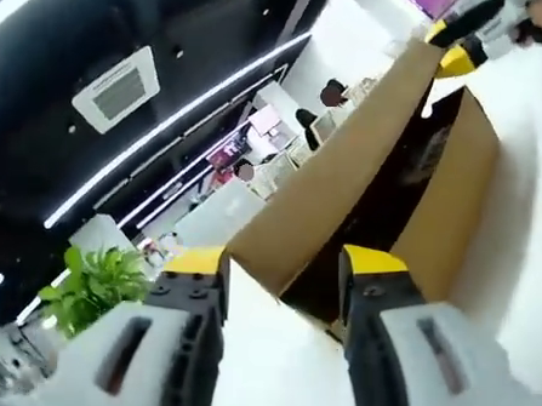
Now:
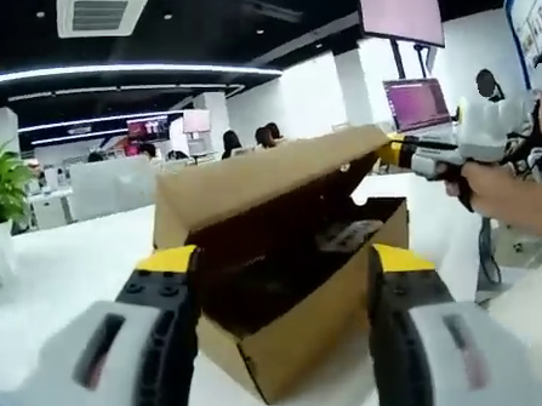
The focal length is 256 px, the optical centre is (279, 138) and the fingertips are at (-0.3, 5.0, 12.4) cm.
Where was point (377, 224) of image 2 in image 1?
[451, 128]
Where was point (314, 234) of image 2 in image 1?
[399, 174]
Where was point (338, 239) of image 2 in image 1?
[421, 163]
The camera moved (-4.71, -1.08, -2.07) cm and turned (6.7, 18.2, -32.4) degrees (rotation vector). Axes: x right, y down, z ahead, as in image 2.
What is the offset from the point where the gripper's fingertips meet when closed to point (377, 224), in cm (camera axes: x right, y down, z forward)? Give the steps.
In image 1: (451, 128)
Lens distortion: too large to triangulate
Estimated depth ≈ 32.1 cm
Right of the camera ≈ 13.6 cm
Down from the camera ≈ 11.9 cm
From the fingertips = (right, down, depth) - fingertips = (13.6, 11.9, 32.1) - (-0.3, 5.0, 12.4) = (13.9, 6.9, 19.7) cm
Between the fingers? no
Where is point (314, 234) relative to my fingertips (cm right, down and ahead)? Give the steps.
In image 1: (399, 174)
Lens distortion: too large to triangulate
Estimated depth ≈ 33.7 cm
Right of the camera ≈ 4.9 cm
Down from the camera ≈ 13.4 cm
From the fingertips = (right, down, depth) - fingertips = (4.9, 13.4, 33.7) - (-0.3, 5.0, 12.4) = (5.2, 8.4, 21.3) cm
Between the fingers? no
